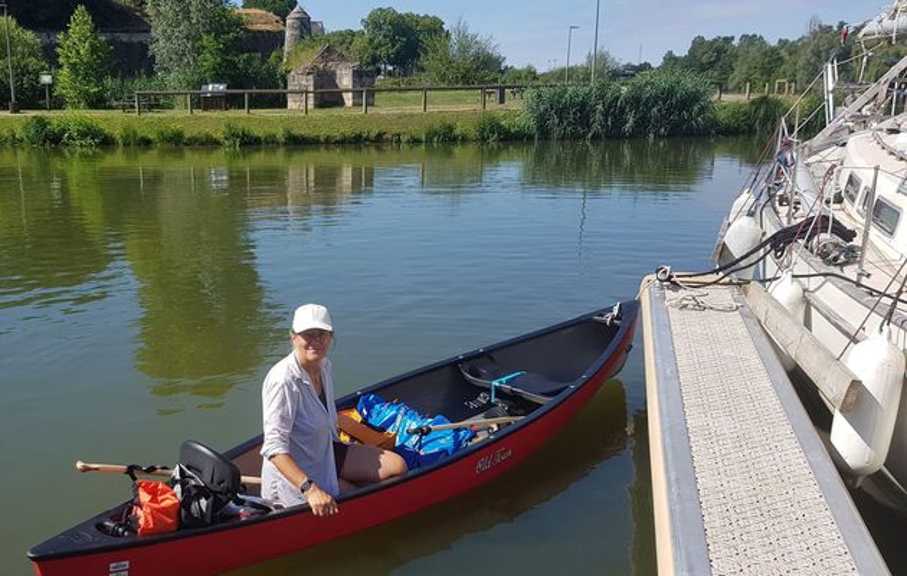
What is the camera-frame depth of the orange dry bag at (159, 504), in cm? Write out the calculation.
Opposite edges: (156, 480), (156, 534)
Physical span across the line of sight ≈ 31.9 cm
Apparent span = 534 − 480 = 54 px
Focal length ≈ 780 px
Depth = focal length × physical span ÷ apparent span = 780 × 31.9 ÷ 54 = 460.8 cm
